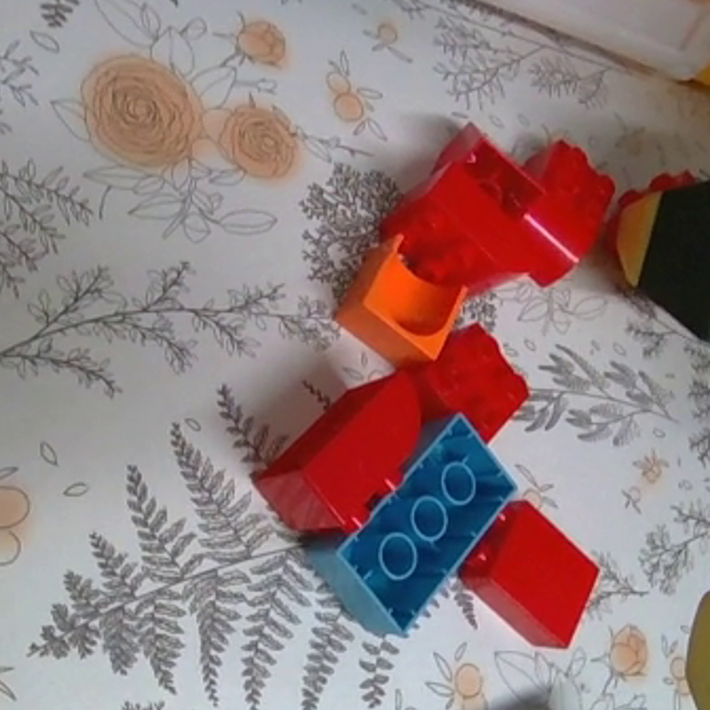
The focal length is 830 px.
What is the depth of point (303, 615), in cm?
24.3
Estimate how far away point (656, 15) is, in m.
0.336
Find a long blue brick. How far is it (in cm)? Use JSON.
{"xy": [423, 520], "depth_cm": 25.2}
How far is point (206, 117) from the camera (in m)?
0.274
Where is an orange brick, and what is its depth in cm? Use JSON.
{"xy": [406, 307], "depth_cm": 27.8}
